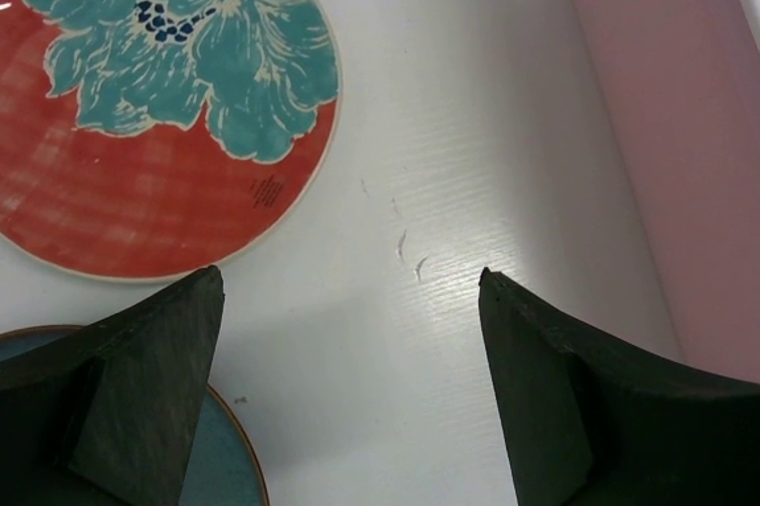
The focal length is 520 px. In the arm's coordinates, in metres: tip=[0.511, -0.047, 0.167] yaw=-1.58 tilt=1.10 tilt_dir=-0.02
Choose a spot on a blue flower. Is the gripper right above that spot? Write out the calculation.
Blue flower: pixel (179, 13)
Where the gripper would land: (356, 311)
Gap right in the picture ~ -0.104 m
Gap up in the picture ~ 0.172 m
Picture right, in the arm's axes = (cos(yaw), sin(yaw)) = (cos(-1.58), sin(-1.58)) = (-0.009, -1.000)
Picture up, in the arm's axes = (-sin(yaw), cos(yaw)) = (1.000, -0.009)
Move = gap right * picture right + gap up * picture up = -0.104 * (-0.009, -1.000) + 0.172 * (1.000, -0.009) = (0.173, 0.102) m
Target = tip + move = (0.511, -0.047) + (0.173, 0.102) = (0.684, 0.055) m
Distance to move = sqrt(0.173**2 + 0.102**2) = 0.201 m
Lined up (within 0.02 m)? 0.201 >= 0.02, so no
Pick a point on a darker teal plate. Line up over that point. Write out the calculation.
Darker teal plate: pixel (224, 498)
Where the gripper would land: (356, 311)
Gap right in the picture ~ -0.067 m
Gap up in the picture ~ -0.094 m
Picture right, in the arm's axes = (cos(yaw), sin(yaw)) = (cos(-1.58), sin(-1.58)) = (-0.009, -1.000)
Picture up, in the arm's axes = (-sin(yaw), cos(yaw)) = (1.000, -0.009)
Move = gap right * picture right + gap up * picture up = -0.067 * (-0.009, -1.000) + (-0.094) * (1.000, -0.009) = (-0.093, 0.068) m
Target = tip + move = (0.511, -0.047) + (-0.093, 0.068) = (0.418, 0.021) m
Distance to move = sqrt((-0.093)**2 + 0.068**2) = 0.115 m
Lined up before the move (within 0.02 m)? 0.115 >= 0.02, so no
